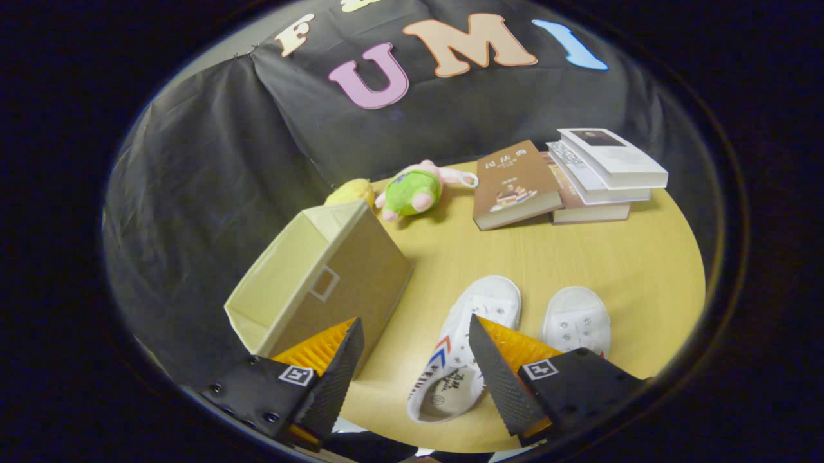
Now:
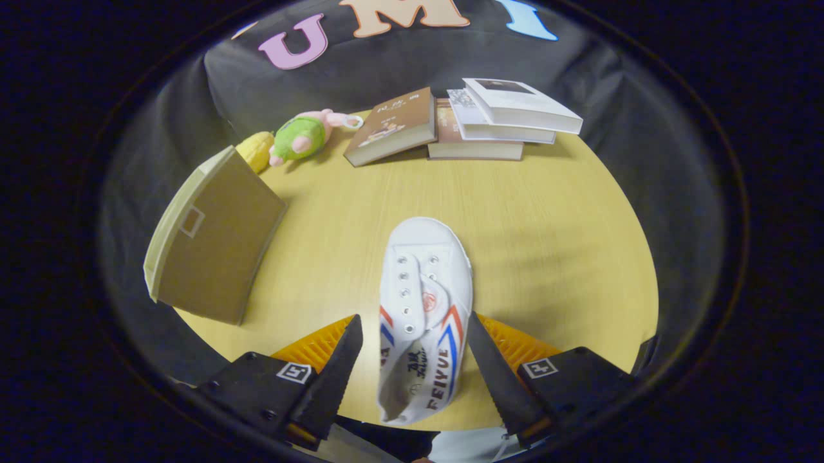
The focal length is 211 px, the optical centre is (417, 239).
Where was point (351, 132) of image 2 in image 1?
[464, 190]
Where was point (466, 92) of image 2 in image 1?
[565, 146]
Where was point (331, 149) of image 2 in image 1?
[446, 207]
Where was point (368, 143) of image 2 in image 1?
[501, 208]
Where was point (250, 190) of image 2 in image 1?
[383, 251]
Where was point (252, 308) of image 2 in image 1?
[372, 368]
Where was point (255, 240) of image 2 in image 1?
[382, 302]
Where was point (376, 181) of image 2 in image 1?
[512, 247]
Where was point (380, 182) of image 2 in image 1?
[517, 248]
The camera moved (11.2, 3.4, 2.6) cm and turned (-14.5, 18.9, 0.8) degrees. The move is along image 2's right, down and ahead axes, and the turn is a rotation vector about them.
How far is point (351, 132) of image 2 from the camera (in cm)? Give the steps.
Same point in image 1: (464, 190)
Lens distortion: too large to triangulate
Depth by eye ≈ 44.5 cm
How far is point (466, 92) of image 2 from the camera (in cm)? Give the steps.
Same point in image 1: (565, 146)
Lens distortion: too large to triangulate
Depth by eye ≈ 35.5 cm
